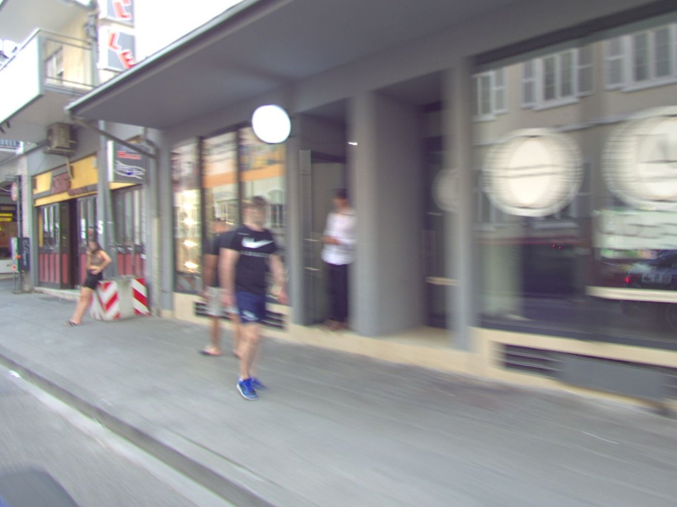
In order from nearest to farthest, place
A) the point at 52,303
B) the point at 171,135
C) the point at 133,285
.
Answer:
the point at 171,135 < the point at 133,285 < the point at 52,303

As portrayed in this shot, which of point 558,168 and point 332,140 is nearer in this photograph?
point 558,168

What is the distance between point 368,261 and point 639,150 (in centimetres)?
304

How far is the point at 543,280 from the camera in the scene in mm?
4377

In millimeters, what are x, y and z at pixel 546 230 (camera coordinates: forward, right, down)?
(4343, 1878, -201)

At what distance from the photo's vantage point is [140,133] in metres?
10.4

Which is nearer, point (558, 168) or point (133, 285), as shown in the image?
point (558, 168)

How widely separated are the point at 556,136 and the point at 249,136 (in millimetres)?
4702

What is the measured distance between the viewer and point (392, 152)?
603 centimetres

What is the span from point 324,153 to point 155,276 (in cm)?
458

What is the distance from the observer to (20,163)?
17170 millimetres

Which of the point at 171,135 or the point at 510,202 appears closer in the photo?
the point at 510,202

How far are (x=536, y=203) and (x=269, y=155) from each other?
4.09 m

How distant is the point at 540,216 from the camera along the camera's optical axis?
14.4ft

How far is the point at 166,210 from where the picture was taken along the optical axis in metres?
9.52

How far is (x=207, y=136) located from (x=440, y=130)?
393 cm

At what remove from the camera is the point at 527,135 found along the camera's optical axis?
445cm

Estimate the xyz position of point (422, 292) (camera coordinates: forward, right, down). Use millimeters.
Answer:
(6441, 1111, 498)

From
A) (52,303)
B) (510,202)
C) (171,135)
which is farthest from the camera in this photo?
(52,303)

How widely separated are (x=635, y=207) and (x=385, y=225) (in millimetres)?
2787

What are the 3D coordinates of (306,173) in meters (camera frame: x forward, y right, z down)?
(6.61, -0.41, -1.03)

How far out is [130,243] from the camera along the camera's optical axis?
11.1 metres

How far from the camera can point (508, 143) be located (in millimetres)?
4571
